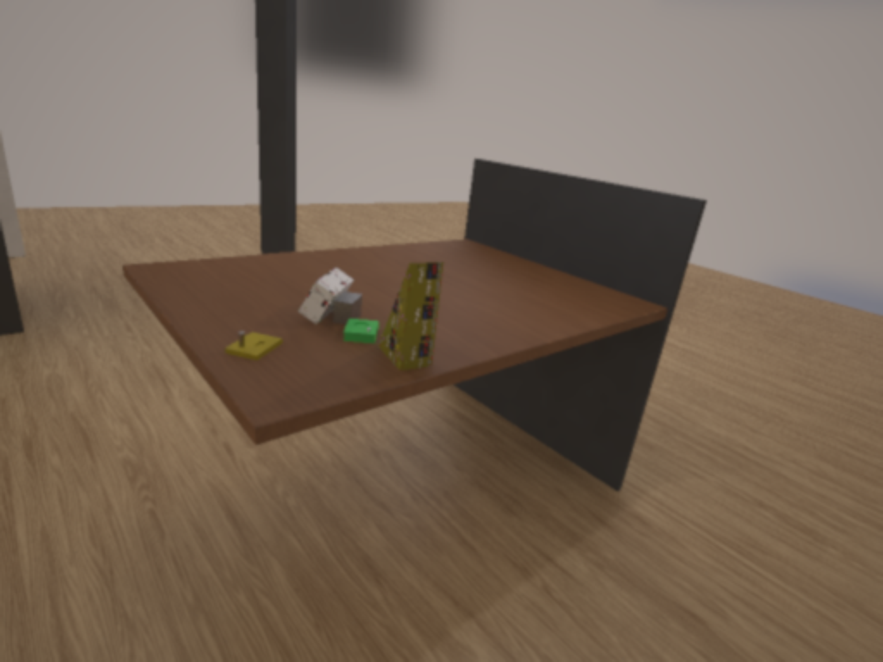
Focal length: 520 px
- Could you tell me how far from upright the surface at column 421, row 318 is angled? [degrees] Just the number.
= 0
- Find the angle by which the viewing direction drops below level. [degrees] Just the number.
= 22
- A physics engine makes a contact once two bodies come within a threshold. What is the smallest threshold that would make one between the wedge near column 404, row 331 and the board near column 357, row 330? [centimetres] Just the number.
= 1.2
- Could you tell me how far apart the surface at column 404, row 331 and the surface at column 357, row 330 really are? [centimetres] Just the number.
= 15.3
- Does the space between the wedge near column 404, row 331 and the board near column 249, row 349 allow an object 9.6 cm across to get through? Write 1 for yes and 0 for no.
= 1
